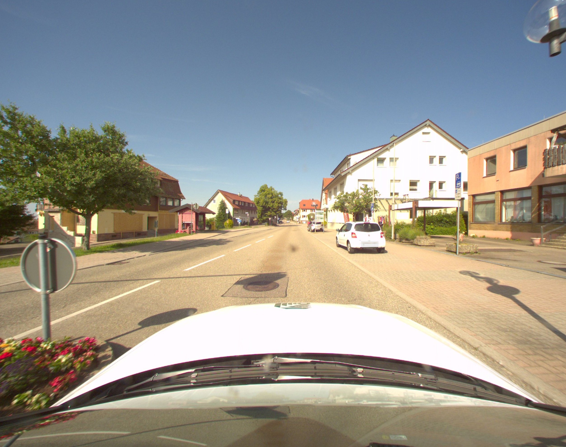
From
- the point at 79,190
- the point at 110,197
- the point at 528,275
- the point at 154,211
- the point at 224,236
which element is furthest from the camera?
the point at 154,211

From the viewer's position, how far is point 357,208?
1936cm

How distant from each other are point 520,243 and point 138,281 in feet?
63.8

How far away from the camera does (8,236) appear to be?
44.7 metres

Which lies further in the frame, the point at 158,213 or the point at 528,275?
the point at 158,213

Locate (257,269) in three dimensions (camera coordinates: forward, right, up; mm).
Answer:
(7266, -851, -1483)

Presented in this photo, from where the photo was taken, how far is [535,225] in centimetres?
1357

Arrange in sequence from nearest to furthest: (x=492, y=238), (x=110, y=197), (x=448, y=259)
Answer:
(x=448, y=259), (x=110, y=197), (x=492, y=238)

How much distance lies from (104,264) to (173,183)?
126ft

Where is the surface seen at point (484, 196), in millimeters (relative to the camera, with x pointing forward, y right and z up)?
(17503, 16607, 2192)

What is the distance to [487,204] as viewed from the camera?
17.1 metres

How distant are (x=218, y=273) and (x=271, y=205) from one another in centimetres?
5471

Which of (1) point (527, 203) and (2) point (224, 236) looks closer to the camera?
(1) point (527, 203)

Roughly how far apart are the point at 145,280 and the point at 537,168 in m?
21.8

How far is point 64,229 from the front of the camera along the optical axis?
95.8 ft

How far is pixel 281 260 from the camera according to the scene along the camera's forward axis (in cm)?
890

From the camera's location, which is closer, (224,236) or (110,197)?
(110,197)

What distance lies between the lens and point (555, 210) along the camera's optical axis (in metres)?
12.9

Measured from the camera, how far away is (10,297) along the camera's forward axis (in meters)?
4.92

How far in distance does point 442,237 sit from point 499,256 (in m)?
9.81

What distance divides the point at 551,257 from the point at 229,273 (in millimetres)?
12144

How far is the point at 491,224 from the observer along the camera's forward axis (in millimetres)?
16727

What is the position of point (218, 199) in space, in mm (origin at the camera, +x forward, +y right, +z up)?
(67087, -19708, 7152)
